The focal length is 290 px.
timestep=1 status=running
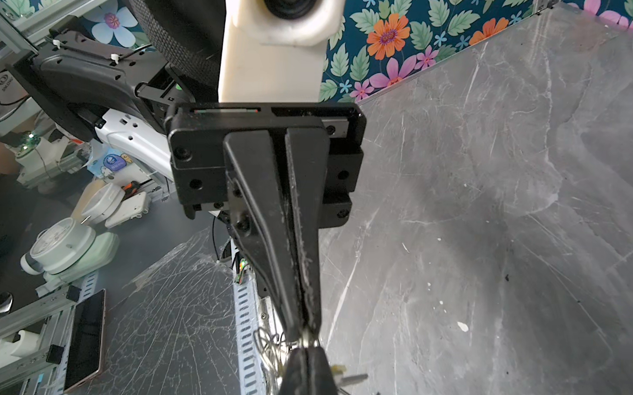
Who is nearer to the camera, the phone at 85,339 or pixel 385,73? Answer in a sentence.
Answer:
The phone at 85,339 sits closer.
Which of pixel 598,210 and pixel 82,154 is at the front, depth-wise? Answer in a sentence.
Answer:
I'd say pixel 598,210.
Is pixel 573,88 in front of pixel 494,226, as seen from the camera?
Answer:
no
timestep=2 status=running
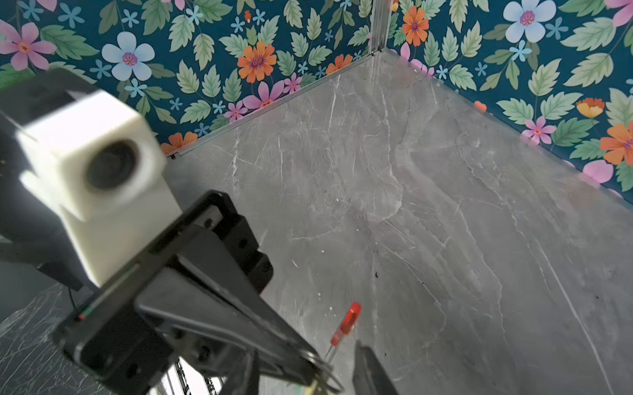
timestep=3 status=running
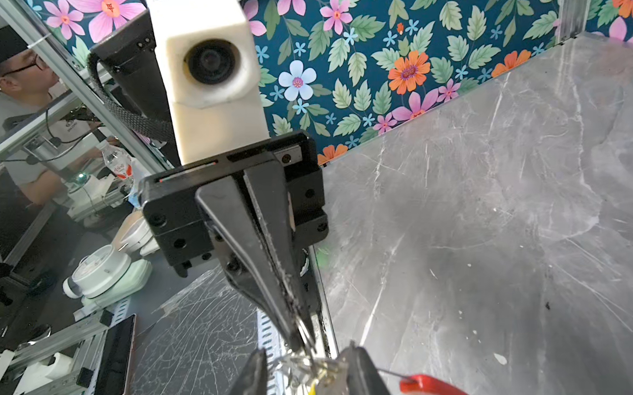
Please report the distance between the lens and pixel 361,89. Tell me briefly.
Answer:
Depth: 72.2 cm.
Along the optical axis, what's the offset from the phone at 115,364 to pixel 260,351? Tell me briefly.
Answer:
-46.5 cm, approximately.
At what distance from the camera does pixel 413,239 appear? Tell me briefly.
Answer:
Close to 50.1 cm.
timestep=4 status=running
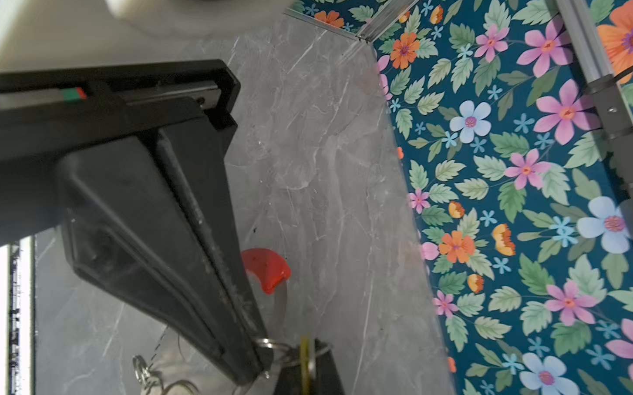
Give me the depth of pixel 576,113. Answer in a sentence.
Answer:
It's about 52.9 cm away.
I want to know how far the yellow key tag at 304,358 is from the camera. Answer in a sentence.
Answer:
The camera is 8.4 cm from the yellow key tag at 304,358.
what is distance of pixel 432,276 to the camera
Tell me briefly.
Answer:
Looks like 75.1 cm.
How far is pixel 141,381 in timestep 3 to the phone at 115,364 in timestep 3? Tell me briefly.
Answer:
approx 8.0 cm
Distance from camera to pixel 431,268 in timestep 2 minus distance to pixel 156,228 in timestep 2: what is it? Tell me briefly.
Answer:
33.4 cm, approximately.
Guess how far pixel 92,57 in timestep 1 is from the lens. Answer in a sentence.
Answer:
I'd estimate 28.6 cm.
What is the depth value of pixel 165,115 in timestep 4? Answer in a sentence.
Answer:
The camera is 9.2 cm from pixel 165,115 in timestep 4.
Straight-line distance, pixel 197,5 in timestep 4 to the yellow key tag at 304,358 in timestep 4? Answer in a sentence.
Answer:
My estimate is 8.4 cm.
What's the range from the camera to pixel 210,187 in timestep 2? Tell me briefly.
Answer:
59.2 cm.
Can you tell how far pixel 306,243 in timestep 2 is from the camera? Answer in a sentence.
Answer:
It's about 51.6 cm away.
